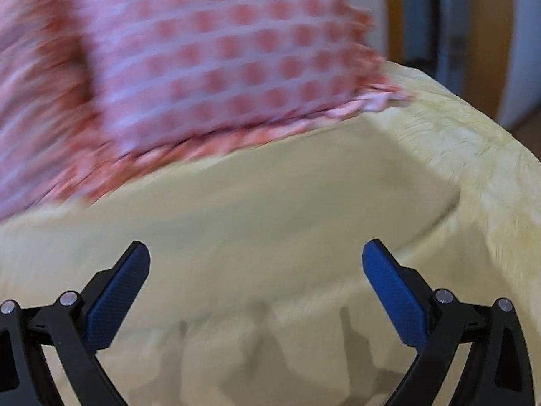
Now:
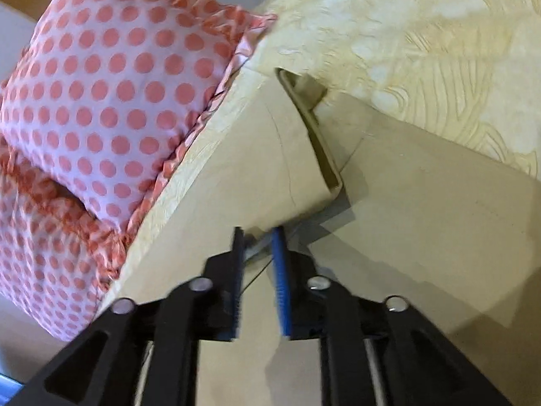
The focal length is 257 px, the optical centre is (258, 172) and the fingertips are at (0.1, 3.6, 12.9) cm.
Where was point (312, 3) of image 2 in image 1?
[447, 119]
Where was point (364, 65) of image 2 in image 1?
[485, 212]
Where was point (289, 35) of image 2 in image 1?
[424, 129]
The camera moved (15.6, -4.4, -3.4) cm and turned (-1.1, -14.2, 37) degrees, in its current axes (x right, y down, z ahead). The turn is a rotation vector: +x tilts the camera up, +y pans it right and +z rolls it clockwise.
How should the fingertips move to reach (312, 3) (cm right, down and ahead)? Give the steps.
Same point in image 1: (447, 119)
Lens distortion: too large to triangulate
Depth ≈ 24.4 cm
Right of the camera ≈ 6.2 cm
Down from the camera ≈ -19.4 cm
Offset = (right, down, depth) − fingertips = (6.2, -19.4, 24.4) − (0.1, 3.6, 12.9) = (6.1, -23.0, 11.5) cm
Would closing now pinch that exact spot? no
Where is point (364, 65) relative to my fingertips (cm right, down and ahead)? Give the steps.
Same point in image 1: (485, 212)
Lens distortion: too large to triangulate
Depth ≈ 14.5 cm
Right of the camera ≈ 6.8 cm
Down from the camera ≈ -6.9 cm
Offset = (right, down, depth) − fingertips = (6.8, -6.9, 14.5) − (0.1, 3.6, 12.9) = (6.7, -10.5, 1.6) cm
Would closing now pinch that exact spot? no
